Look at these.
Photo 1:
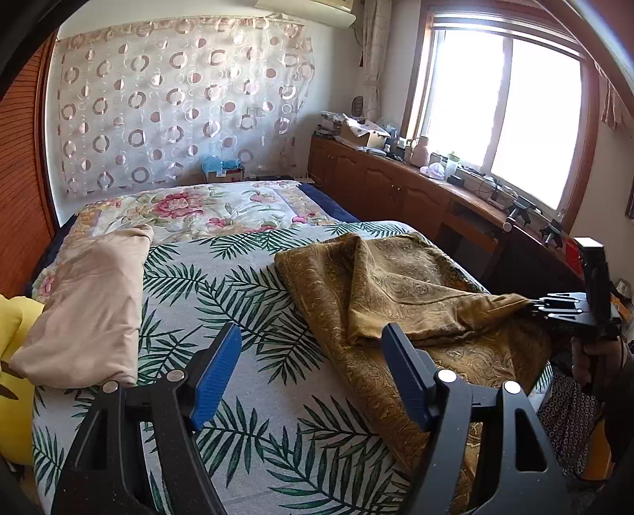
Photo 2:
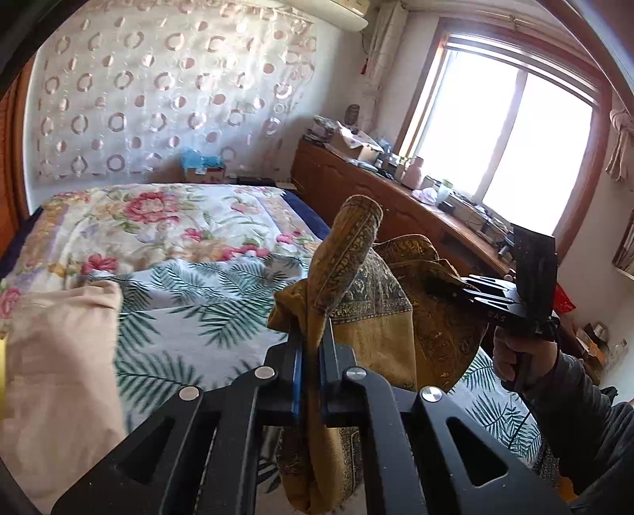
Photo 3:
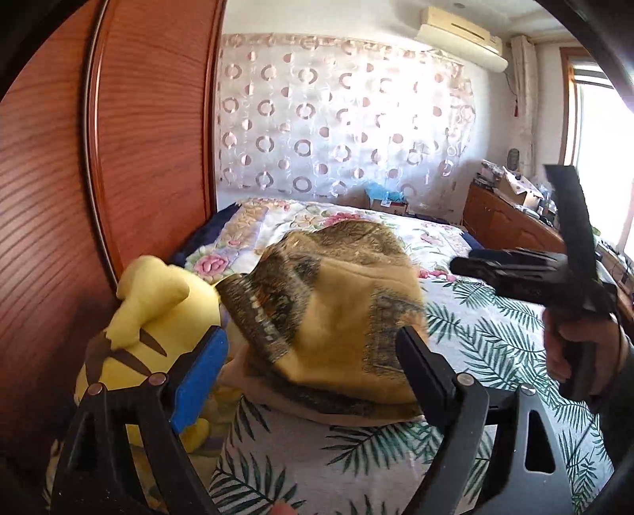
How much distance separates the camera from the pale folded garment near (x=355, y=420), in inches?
6.2

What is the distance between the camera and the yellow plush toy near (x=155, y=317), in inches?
13.3

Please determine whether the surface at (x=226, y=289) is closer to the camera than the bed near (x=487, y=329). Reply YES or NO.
YES

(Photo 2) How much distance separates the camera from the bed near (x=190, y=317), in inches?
9.8

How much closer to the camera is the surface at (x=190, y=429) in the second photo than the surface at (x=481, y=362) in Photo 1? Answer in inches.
6.1

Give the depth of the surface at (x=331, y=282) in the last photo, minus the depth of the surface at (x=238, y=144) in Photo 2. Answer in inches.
-57.4

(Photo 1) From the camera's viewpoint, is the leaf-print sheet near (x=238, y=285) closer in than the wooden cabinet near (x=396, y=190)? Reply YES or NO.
YES

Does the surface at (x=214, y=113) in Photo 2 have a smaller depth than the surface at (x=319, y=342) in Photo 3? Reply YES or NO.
NO

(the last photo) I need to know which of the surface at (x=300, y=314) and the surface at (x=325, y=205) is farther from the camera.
surface at (x=325, y=205)

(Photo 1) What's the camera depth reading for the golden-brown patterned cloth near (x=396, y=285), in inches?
11.4

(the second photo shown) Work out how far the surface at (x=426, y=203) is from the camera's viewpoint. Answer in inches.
51.5

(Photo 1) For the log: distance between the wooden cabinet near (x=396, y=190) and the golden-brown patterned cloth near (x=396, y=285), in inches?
52.2

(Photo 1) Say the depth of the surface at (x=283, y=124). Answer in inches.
72.0

